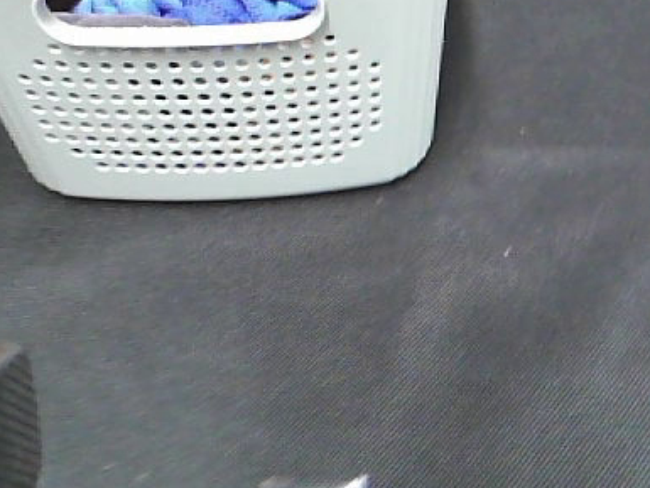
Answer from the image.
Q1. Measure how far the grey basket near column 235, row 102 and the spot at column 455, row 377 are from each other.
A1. 16.9 cm

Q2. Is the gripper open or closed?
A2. The gripper's state cannot be determined with certainty, as too little of it is visible.

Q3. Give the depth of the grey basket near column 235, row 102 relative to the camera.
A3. 40.6 cm

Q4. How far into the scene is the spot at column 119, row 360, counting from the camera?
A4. 41.4 cm

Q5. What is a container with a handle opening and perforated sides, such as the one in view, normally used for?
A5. Storing or carrying household items.

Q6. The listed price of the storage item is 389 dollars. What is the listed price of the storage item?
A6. 389 dollars.

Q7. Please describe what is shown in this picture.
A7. The picture shows a pale, perforated plastic basket with blue fabric-like material inside, resting on a dark grey textile surface, with parts of dark objects visible at the left and bottom edges.

